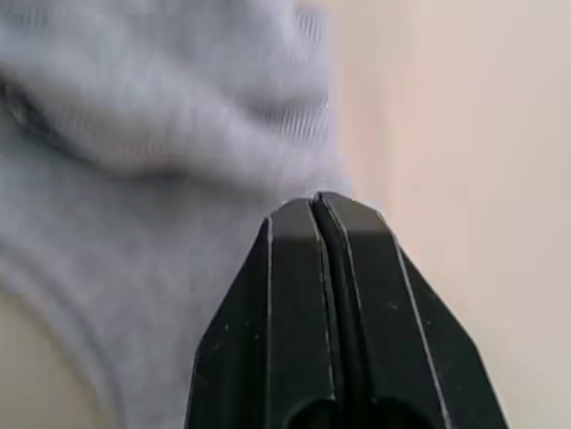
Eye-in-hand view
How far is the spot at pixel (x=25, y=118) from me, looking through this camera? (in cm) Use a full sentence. Seen from the camera, the spot at pixel (x=25, y=118) lies at a depth of 12.0 cm.
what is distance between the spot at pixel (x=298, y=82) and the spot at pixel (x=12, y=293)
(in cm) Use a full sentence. The straight-line distance between the spot at pixel (x=298, y=82) and the spot at pixel (x=12, y=293) is 7.0 cm.
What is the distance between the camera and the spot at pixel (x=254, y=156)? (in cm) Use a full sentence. The spot at pixel (x=254, y=156) lies at roughly 10.8 cm from the camera.
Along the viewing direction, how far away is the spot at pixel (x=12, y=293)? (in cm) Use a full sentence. The distance from the camera to the spot at pixel (x=12, y=293) is 11.0 cm.
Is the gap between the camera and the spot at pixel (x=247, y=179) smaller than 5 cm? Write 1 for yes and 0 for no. 0
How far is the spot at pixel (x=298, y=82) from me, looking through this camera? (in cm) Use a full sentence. The spot at pixel (x=298, y=82) has a depth from the camera of 11.5 cm.
